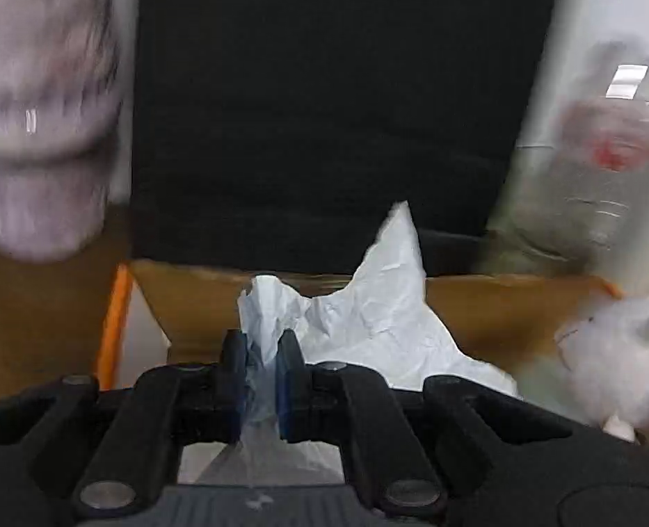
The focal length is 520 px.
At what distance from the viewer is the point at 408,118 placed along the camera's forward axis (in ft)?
1.021

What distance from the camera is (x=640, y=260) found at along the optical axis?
0.367 metres

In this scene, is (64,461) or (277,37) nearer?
(64,461)

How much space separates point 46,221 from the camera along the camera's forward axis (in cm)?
33.7

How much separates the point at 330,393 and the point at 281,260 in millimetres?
270

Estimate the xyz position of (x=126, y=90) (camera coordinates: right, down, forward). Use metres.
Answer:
(-0.140, -0.123, 0.338)

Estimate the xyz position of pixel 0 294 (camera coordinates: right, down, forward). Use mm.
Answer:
(-226, 27, 316)

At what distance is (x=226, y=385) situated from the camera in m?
0.100

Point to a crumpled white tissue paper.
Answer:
(371, 313)

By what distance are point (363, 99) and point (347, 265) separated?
12.3 cm

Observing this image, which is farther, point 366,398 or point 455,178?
point 455,178

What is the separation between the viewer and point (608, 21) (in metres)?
0.376

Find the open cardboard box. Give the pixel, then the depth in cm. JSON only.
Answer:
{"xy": [197, 300], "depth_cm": 28.9}

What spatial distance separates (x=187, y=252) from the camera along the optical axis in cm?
35.9

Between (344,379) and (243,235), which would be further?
(243,235)

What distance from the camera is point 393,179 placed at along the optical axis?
0.337 metres

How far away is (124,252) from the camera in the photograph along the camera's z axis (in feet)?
1.233

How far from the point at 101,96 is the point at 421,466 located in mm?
314

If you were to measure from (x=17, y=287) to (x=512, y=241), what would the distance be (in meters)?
0.391
